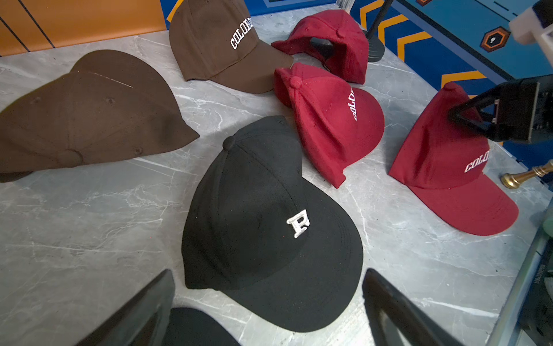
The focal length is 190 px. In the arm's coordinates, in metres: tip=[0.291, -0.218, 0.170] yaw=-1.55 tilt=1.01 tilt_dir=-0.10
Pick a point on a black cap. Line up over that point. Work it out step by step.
Black cap: pixel (273, 248)
Spot straight below the gripper: (247, 285)
Offset right in the image ≈ 0.023 m
Offset up in the image ≈ 0.032 m
Image right, in the arm's axes = (cos(yaw), sin(yaw)) = (cos(-1.55), sin(-1.55)) = (0.021, -1.000)
Image up, in the arm's axes = (-sin(yaw), cos(yaw)) = (1.000, 0.021)
Move = offset right · image right + offset up · image up = 0.023 · (0.021, -1.000) + 0.032 · (1.000, 0.021) = (0.032, -0.022) m
Goal = tip + move = (0.291, -0.218) + (0.032, -0.022) = (0.323, -0.240) m
Distance to move = √(0.032² + (-0.022)²) = 0.039 m
Lined up to begin with (within 0.02 m)? 0.039 ≥ 0.02, so no
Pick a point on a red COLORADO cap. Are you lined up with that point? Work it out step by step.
Red COLORADO cap: pixel (438, 165)
Spot straight below the gripper: (247, 285)
Offset right in the image ≈ 0.291 m
Offset up in the image ≈ 0.155 m
Image right, in the arm's axes = (cos(yaw), sin(yaw)) = (cos(-1.55), sin(-1.55)) = (0.021, -1.000)
Image up, in the arm's axes = (-sin(yaw), cos(yaw)) = (1.000, 0.021)
Move = offset right · image right + offset up · image up = 0.291 · (0.021, -1.000) + 0.155 · (1.000, 0.021) = (0.161, -0.288) m
Goal = tip + move = (0.291, -0.218) + (0.161, -0.288) = (0.452, -0.506) m
Distance to move = √(0.161² + (-0.288)²) = 0.330 m
Lined up (within 0.02 m)? 0.330 ≥ 0.02, so no
